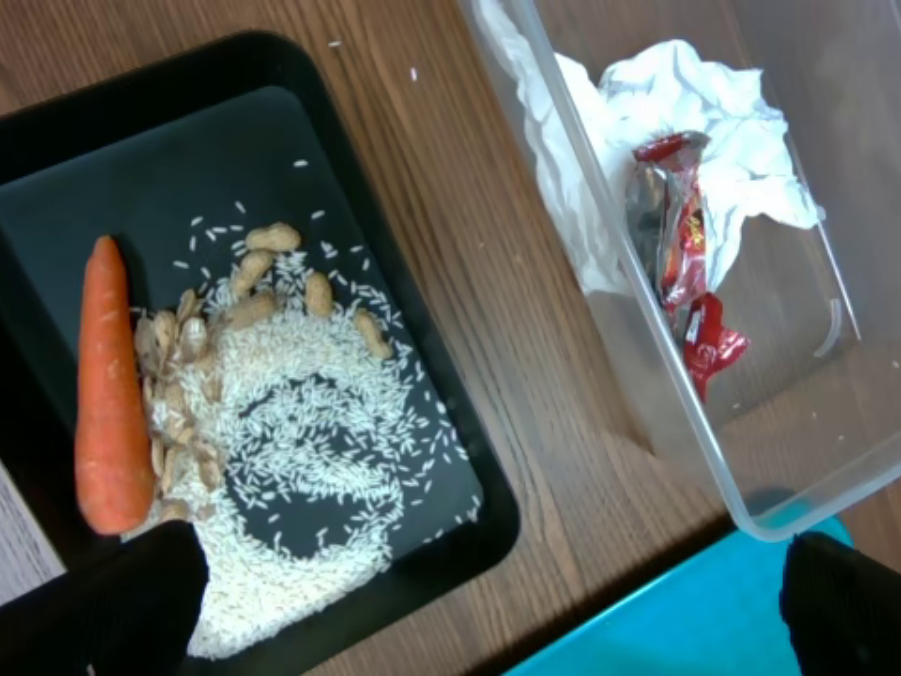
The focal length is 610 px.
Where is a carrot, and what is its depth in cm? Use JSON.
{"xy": [115, 479], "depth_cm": 26.9}
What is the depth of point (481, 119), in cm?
32.9
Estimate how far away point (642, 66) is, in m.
0.333
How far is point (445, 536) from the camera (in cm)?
33.3
